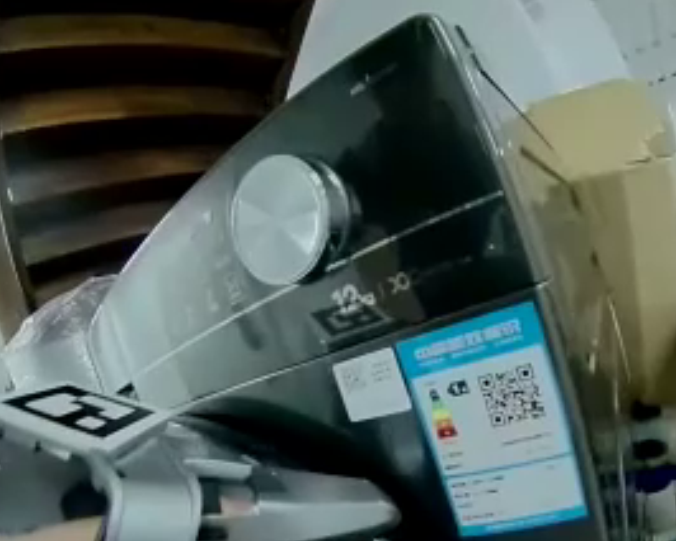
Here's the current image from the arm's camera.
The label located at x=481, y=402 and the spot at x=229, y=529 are 4.6 inches apart.
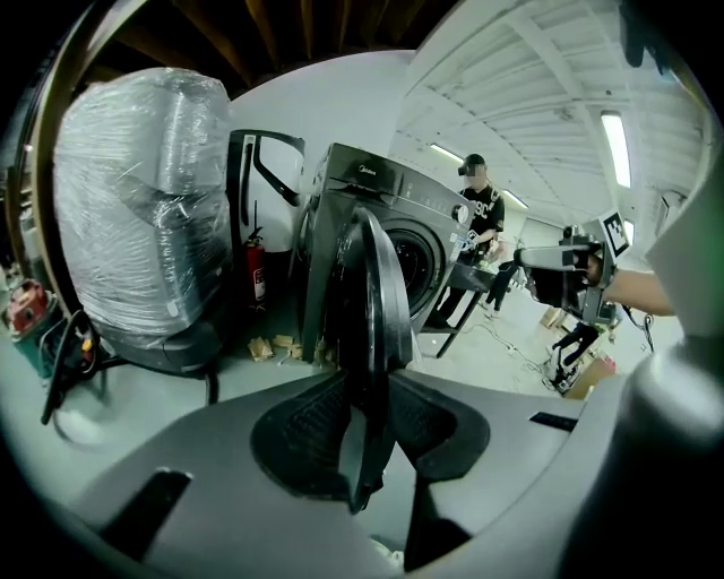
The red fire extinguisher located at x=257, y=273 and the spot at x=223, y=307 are 9.4 inches apart.
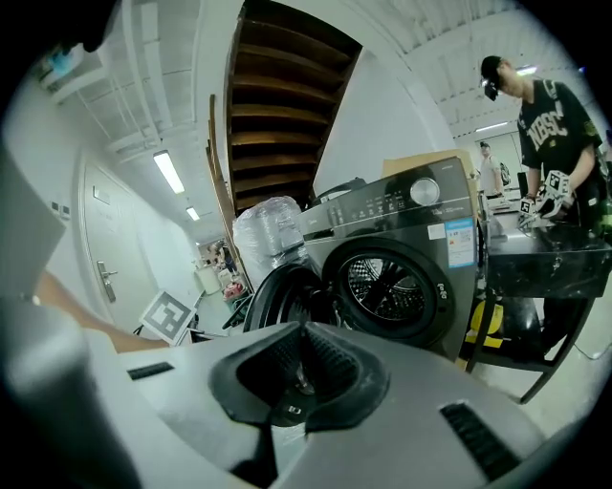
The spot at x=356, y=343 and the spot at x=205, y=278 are 166.1 inches apart.
